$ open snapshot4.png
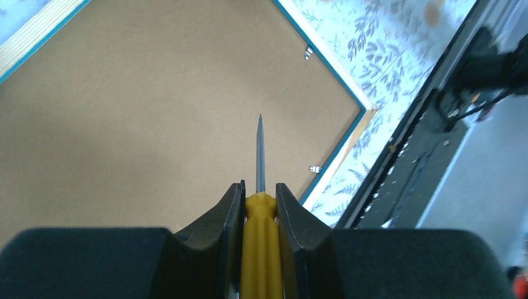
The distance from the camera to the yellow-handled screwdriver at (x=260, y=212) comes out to 11.0 cm.
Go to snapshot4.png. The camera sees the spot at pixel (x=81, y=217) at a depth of 25.1 cm.
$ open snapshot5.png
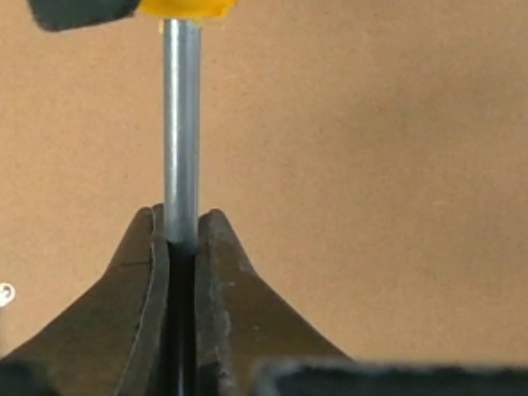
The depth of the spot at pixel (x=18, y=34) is 32.8 cm.
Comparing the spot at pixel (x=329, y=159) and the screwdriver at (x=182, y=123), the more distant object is the spot at pixel (x=329, y=159).
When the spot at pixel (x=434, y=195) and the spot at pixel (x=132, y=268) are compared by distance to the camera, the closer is the spot at pixel (x=132, y=268).
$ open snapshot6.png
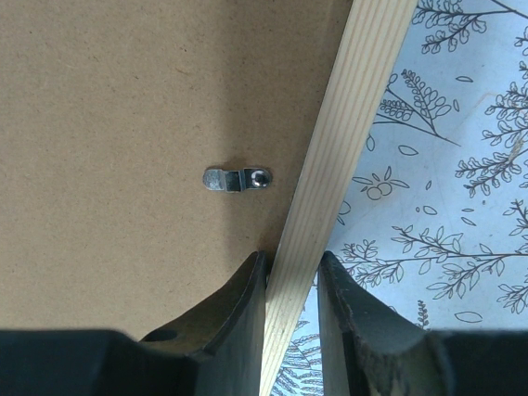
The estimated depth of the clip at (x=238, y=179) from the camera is 13.9 cm.
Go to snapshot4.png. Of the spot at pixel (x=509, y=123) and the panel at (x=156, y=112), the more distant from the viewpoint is the spot at pixel (x=509, y=123).
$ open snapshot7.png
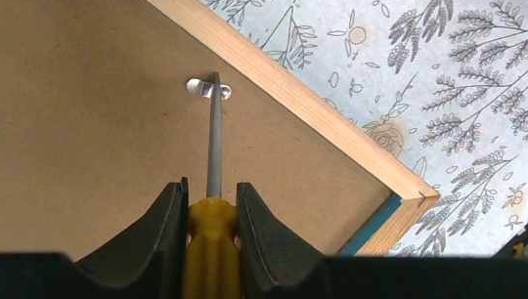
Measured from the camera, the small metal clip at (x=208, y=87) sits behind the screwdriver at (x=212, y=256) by 11.0 cm.
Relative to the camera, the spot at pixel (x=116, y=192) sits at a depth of 22.1 cm.
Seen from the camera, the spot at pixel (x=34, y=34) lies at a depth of 18.9 cm.
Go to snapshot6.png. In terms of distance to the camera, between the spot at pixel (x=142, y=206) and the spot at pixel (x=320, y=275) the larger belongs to the spot at pixel (x=142, y=206).
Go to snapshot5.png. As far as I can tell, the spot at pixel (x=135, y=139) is 32.7 cm from the camera.
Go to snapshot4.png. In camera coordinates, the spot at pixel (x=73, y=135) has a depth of 24.2 cm.
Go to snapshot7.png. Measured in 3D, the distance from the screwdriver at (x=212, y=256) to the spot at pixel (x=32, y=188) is 15.7 cm.
